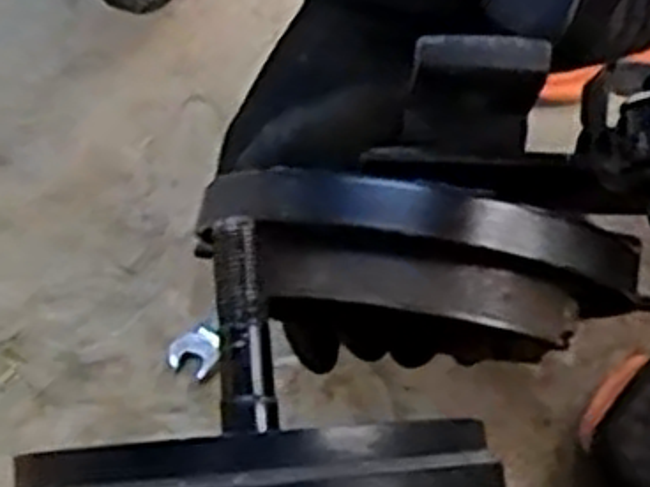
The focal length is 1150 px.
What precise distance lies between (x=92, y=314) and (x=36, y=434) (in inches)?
2.49

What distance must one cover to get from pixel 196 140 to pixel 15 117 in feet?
0.30

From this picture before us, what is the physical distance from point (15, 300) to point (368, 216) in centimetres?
27.7

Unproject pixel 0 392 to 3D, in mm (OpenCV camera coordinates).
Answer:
(-142, 65, 499)

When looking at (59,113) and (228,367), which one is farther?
(59,113)

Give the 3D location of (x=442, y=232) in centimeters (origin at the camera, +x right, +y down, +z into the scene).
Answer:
(3.0, -0.3, 29.6)

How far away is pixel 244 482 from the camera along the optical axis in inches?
8.87

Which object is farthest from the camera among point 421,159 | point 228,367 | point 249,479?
point 421,159

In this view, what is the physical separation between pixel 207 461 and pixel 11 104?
38.4cm

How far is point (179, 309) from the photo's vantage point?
528mm

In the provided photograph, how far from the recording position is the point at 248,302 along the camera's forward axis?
0.28 metres

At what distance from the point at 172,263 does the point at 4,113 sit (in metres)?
0.12

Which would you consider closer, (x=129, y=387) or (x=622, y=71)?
(x=622, y=71)

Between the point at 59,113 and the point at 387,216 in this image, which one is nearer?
the point at 387,216

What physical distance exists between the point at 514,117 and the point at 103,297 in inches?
10.39

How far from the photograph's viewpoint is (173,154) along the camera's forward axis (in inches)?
22.10

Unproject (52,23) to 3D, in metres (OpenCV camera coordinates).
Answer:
(-0.144, -0.116, 0.601)

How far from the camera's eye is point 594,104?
354 millimetres

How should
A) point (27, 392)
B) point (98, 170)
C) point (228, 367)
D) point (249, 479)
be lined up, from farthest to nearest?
1. point (98, 170)
2. point (27, 392)
3. point (228, 367)
4. point (249, 479)

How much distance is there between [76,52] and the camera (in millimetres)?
594

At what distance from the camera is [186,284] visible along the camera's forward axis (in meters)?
0.53

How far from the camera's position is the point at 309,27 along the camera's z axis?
1.263 ft

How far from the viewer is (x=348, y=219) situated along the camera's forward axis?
0.29 meters
